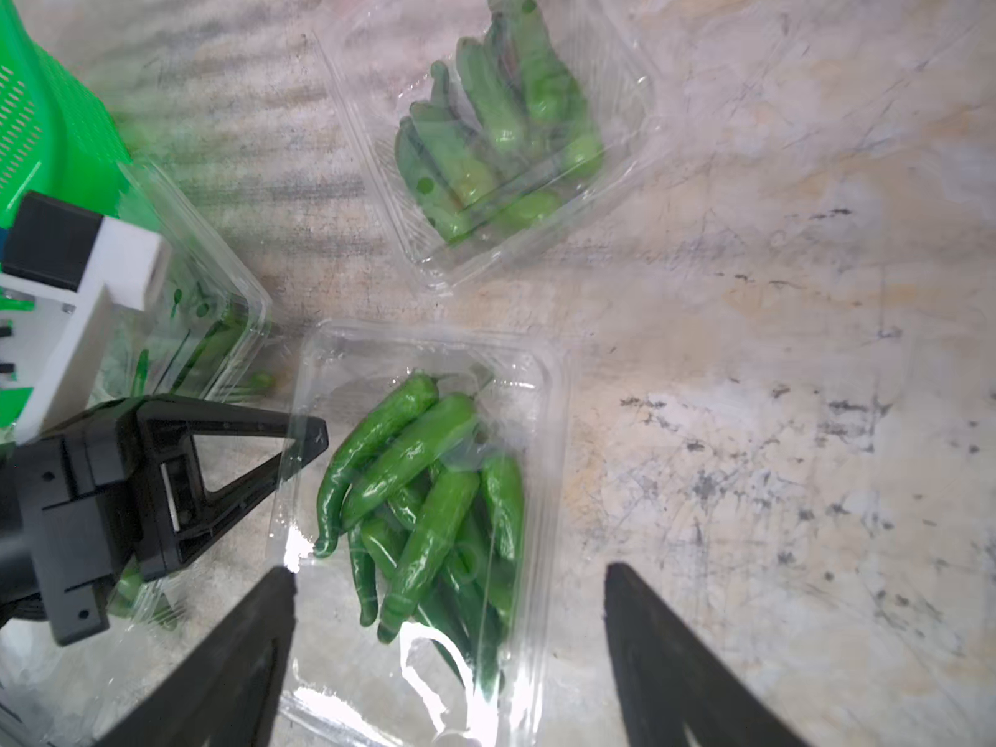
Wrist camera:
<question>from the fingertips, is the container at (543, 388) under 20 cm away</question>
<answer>yes</answer>
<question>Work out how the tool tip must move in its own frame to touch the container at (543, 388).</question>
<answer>In the end effector's own frame, reaching the container at (543, 388) takes a move of 5.1 cm right, 3.0 cm down and 13.9 cm forward.</answer>
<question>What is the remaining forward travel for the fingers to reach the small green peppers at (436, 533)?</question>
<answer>Looking down the gripper's axis, the fingertips are behind the small green peppers at (436, 533) by 8.2 cm.</answer>
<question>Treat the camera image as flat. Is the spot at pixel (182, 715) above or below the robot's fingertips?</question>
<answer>The spot at pixel (182, 715) appears below the robot's fingertips in the camera image.</answer>
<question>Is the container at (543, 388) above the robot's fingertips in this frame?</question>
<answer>Yes.</answer>
